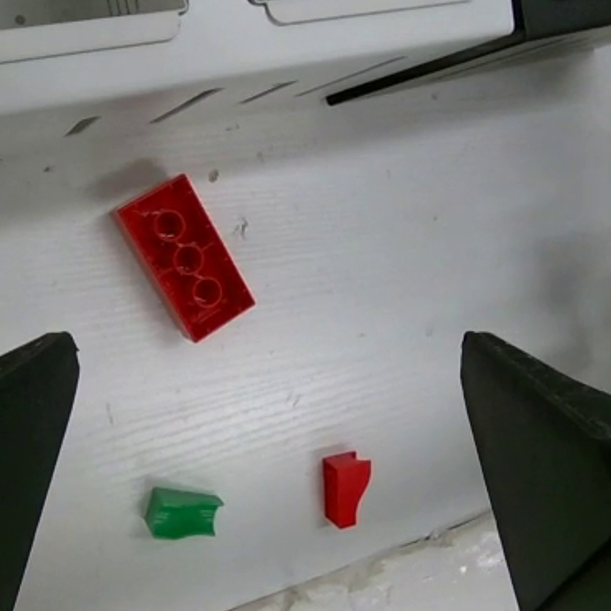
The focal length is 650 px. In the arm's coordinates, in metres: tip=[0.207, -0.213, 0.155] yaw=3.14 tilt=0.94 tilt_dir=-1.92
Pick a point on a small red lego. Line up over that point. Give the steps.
Small red lego: at (169, 229)
Going straight down, the gripper lands at: (135, 305)
Offset right in the image: about 0.011 m
Offset up in the image: about 0.032 m
Image right, in the arm's axes = (cos(yaw), sin(yaw)) = (cos(3.14), sin(3.14)) = (-1.000, 0.002)
Image up, in the arm's axes = (-sin(yaw), cos(yaw)) = (-0.002, -1.000)
Move = offset right * image right + offset up * image up = 0.011 * (-1.000, 0.002) + 0.032 * (-0.002, -1.000) = (-0.011, -0.032) m
New position = tip + move = (0.207, -0.213) + (-0.011, -0.032) = (0.196, -0.245) m
Distance to move = sqrt((-0.011)^2 + (-0.032)^2) = 0.034 m
Lined up before the move (within 0.02 m)? 0.034 >= 0.02, so no
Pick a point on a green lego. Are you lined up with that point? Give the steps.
Green lego: at (179, 514)
Going straight down, the gripper lands at: (135, 305)
Offset right in the image: about 0.015 m
Offset up in the image: about -0.092 m
Image right, in the arm's axes = (cos(yaw), sin(yaw)) = (cos(3.14), sin(3.14)) = (-1.000, 0.002)
Image up, in the arm's axes = (-sin(yaw), cos(yaw)) = (-0.002, -1.000)
Move = offset right * image right + offset up * image up = 0.015 * (-1.000, 0.002) + (-0.092) * (-0.002, -1.000) = (-0.015, 0.092) m
New position = tip + move = (0.207, -0.213) + (-0.015, 0.092) = (0.192, -0.121) m
Distance to move = sqrt((-0.015)^2 + 0.092^2) = 0.093 m
Lined up (within 0.02 m)? 0.093 >= 0.02, so no
